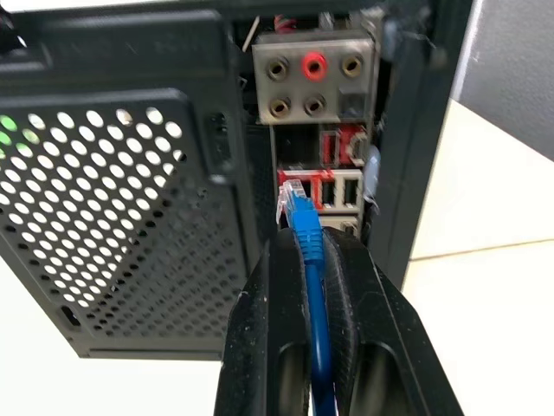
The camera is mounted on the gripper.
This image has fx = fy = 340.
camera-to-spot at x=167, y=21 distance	3.9 inches.
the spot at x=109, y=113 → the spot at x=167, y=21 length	1.5 inches.
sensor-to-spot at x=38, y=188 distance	5.4 inches.
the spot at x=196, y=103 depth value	4.5 inches.
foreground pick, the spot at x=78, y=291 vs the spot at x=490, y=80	The spot at x=78, y=291.
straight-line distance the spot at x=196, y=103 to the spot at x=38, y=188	3.1 inches.
